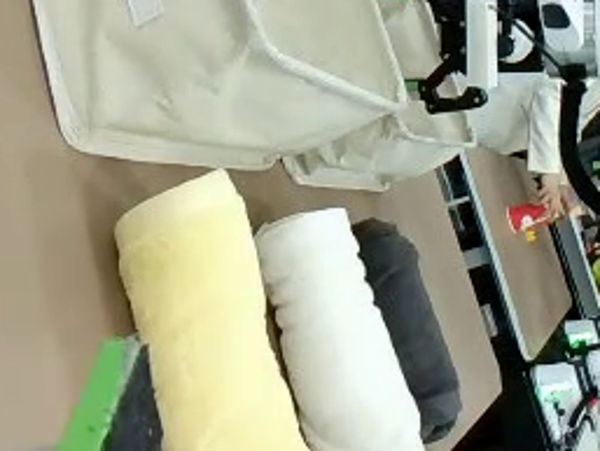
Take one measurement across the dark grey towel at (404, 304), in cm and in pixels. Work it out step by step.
Physical size ≈ 20.5 cm
Edge pixels: (377, 221), (446, 432)
Size in pixels = √((446 − 377)² + (432 − 221)²) = 222 px
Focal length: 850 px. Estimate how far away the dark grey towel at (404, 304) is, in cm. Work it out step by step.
Depth = focal length × physical size / size in pixels = 850 × 20.5 / 222 = 78.5 cm
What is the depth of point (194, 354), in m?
0.432
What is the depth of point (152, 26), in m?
0.458
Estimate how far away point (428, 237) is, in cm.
112.0
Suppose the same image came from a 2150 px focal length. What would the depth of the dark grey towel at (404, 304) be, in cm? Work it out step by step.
Depth = focal length × physical size / size in pixels = 2150 × 20.5 / 222 = 198.5 cm
